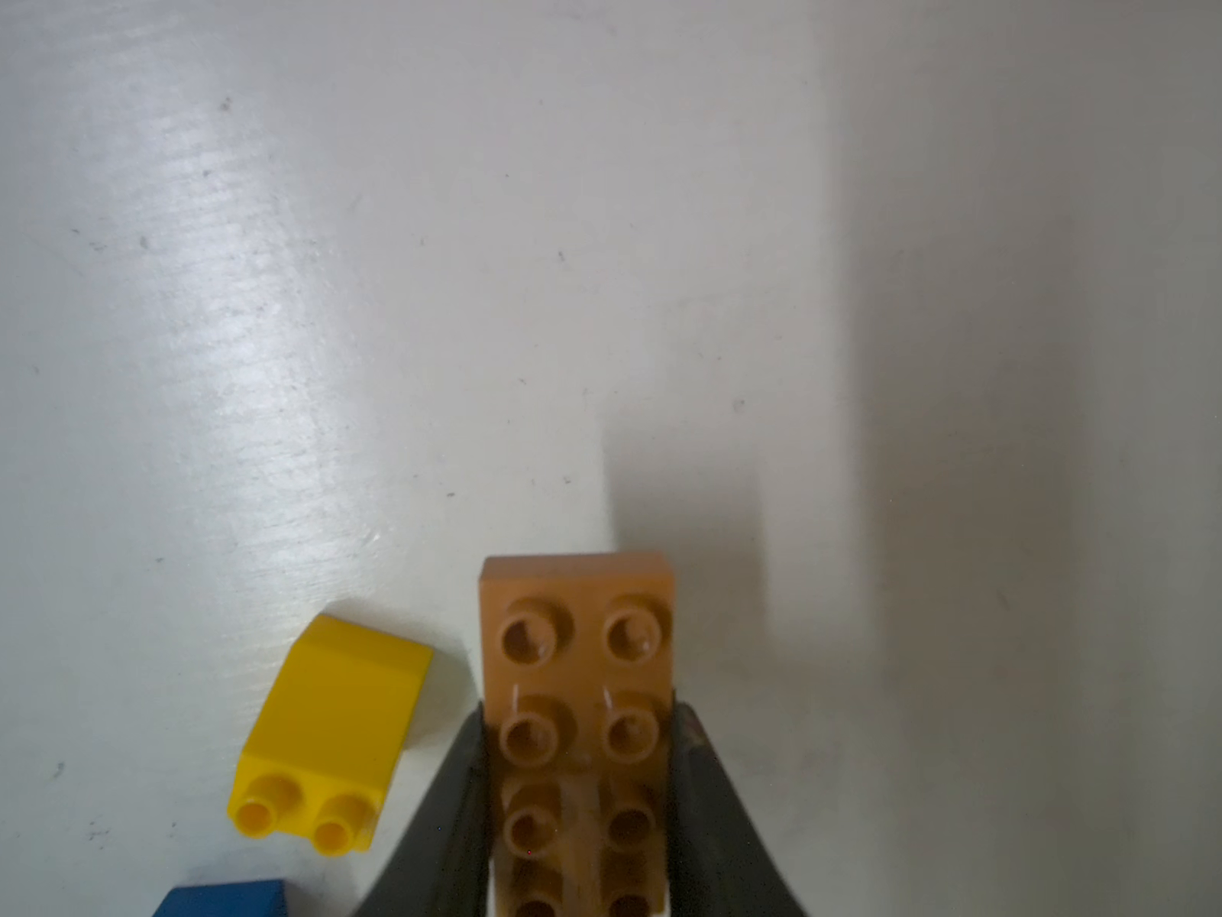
Check whether the yellow end brick @ (315, 772) measures more than 10 millimetres from side to side.
=> yes
What's the as-the-crow-flies distance from the long brown studded plastic brick @ (574, 613) to the yellow end brick @ (315, 772)?
=> The distance is about 71 millimetres.
I want the one farther from the camera, the yellow end brick @ (315, 772) or the long brown studded plastic brick @ (574, 613).
=> the yellow end brick
